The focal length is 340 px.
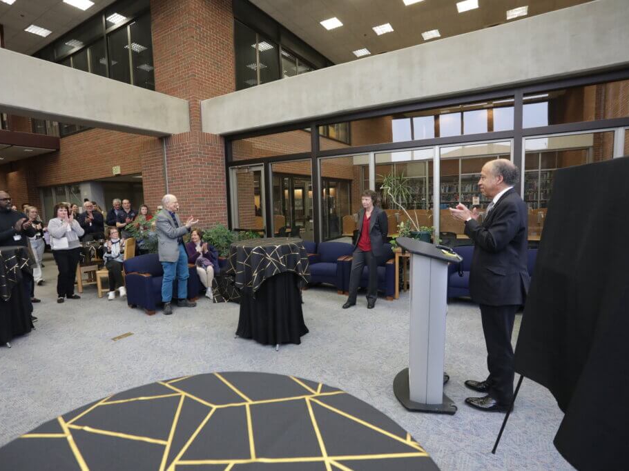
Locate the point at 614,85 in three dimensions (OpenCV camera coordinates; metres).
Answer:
(4.54, -2.28, 5.29)

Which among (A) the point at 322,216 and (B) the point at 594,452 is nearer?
(B) the point at 594,452

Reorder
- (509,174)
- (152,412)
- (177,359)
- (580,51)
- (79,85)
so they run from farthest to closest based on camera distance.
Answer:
(79,85)
(580,51)
(177,359)
(509,174)
(152,412)

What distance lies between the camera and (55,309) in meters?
5.28

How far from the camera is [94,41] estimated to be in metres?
9.37

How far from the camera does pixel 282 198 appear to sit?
7.81 meters

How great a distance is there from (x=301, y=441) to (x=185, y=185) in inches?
273

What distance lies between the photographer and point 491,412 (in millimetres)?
2599

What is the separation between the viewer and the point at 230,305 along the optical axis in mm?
5368

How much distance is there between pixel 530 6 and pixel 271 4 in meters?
6.53

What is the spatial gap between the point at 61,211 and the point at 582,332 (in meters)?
6.84

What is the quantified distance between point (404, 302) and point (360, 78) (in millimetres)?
3810

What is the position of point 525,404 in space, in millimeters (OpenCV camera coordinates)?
(1658, 1330, 2722)

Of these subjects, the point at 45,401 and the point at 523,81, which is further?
the point at 523,81

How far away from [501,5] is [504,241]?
940 centimetres

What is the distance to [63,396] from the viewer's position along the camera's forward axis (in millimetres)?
2868

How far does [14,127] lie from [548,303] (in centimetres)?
1616

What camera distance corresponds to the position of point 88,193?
1045 cm

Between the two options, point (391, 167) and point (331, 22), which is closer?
point (391, 167)

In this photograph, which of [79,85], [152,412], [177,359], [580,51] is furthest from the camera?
[79,85]

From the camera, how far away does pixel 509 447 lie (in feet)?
7.35

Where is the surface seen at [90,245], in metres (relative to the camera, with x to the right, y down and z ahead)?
(-4.64, 0.20, 6.87)

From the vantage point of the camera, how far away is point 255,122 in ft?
22.6
